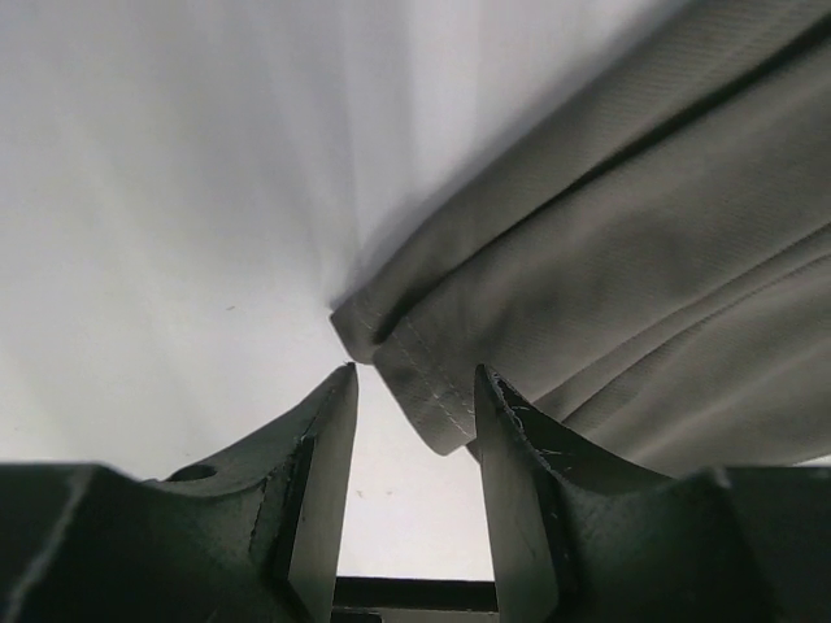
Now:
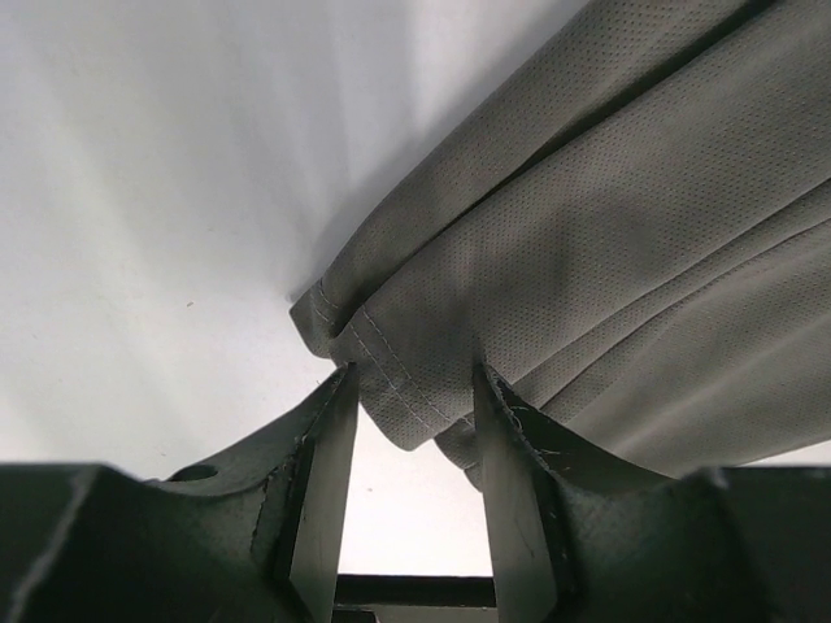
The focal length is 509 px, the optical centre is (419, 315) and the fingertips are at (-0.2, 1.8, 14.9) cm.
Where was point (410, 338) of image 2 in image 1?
[452, 348]
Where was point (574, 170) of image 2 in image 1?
[617, 193]
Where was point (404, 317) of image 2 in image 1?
[447, 327]
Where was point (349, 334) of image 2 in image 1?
[393, 342]
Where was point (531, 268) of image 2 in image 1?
[571, 283]
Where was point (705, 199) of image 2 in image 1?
[739, 223]
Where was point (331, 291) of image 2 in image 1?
[376, 299]
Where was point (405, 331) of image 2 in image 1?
[448, 341]
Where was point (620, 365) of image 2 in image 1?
[646, 376]
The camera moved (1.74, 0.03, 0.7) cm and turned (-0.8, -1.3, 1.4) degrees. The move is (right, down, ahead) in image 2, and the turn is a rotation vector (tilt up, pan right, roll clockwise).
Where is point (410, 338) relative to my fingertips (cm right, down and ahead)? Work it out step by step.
Same point in image 1: (452, 348)
Lens distortion: small
Corrected for the turn = (452, 348) rotated by (0.8, 1.3, -1.4) degrees = (464, 340)
Shift in x = 464 - 410 = 54 px
Pixels from centre = 464 - 419 = 45 px
Depth = (focal length * move right - pixels from centre * move ahead) / shift = (509 * 1.74 - 45 * 0.7) / 54 = (885.66 - 31.5) / 54 = 854.16 / 54 = 15.8 cm
Right of the camera = (x - centre x) * depth / focal length = (410 - 419) * 15.8 / 509 = -0.3 cm
Down from the camera = (y - centre y) * depth / focal length = (338 - 315) * 15.8 / 509 = 0.7 cm
From the fingertips = (right, down, depth) - fingertips = (-0.3, 0.7, 15.8) - (-0.2, 1.8, 14.9) = (-0.1, -1.1, 0.9) cm
Between the fingers? maybe
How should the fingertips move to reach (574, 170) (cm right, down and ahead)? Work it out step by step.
Same point in image 1: (617, 193)
Lens distortion: small
Corrected for the turn = (617, 193) rotated by (0.8, 1.3, -1.4) degrees = (628, 179)
Shift in x = 628 - 574 = 54 px
Pixels from centre = 628 - 419 = 209 px
Depth = (focal length * move right - pixels from centre * move ahead) / shift = (509 * 1.74 - 209 * 0.7) / 54 = (885.66 - 146.3) / 54 = 739.36 / 54 = 13.7 cm
Right of the camera = (x - centre x) * depth / focal length = (574 - 419) * 13.7 / 509 = 4.2 cm
Down from the camera = (y - centre y) * depth / focal length = (170 - 315) * 13.7 / 509 = -3.9 cm
From the fingertips = (right, down, depth) - fingertips = (4.2, -3.9, 13.7) - (-0.2, 1.8, 14.9) = (4.4, -5.7, -1.2) cm
Between the fingers? no
